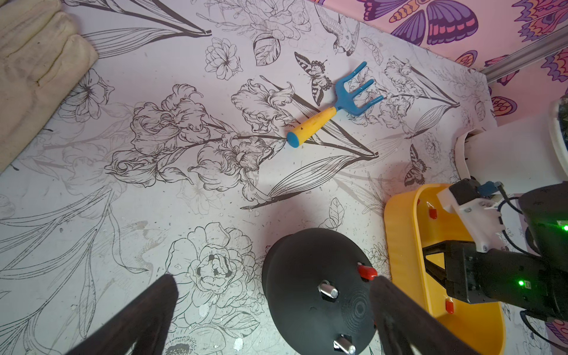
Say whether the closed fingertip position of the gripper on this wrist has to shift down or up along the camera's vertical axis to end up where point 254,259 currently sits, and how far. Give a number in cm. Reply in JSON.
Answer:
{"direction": "down", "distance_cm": 5.3}

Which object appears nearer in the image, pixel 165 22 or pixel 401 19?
pixel 165 22

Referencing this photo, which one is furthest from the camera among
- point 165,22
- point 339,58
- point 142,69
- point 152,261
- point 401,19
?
point 401,19

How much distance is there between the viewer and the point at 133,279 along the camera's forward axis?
0.212 m

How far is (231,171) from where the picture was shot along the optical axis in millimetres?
270

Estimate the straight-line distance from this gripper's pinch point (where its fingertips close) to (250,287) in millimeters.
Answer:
179

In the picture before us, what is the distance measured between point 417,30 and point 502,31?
0.217 meters

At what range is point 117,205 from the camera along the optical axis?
21.9 cm

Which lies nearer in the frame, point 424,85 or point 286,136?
point 286,136

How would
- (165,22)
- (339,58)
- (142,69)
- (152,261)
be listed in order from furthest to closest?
1. (339,58)
2. (165,22)
3. (142,69)
4. (152,261)

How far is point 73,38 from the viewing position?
0.221 m

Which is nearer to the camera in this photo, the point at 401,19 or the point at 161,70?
the point at 161,70

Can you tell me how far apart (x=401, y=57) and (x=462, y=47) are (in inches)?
9.28

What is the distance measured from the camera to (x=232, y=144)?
0.913ft

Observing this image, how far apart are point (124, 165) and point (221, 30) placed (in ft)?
0.759

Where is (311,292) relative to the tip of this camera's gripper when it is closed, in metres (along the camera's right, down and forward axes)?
(0.032, 0.044, 0.074)

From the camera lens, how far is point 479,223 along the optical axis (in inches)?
10.53

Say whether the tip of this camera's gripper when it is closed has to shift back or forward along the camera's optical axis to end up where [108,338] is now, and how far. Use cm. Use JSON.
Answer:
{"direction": "back", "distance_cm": 3.6}

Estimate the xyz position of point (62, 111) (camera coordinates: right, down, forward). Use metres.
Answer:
(-0.231, -0.065, 0.217)

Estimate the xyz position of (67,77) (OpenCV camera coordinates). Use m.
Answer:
(-0.227, -0.099, 0.218)

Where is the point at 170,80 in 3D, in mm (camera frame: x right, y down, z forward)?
(-137, -117, 265)

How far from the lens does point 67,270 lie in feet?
0.638

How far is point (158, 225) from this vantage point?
0.229m

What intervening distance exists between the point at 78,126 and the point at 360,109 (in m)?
0.411

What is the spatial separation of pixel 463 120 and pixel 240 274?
63.0 cm

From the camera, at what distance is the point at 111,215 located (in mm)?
215

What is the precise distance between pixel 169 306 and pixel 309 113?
0.308 m
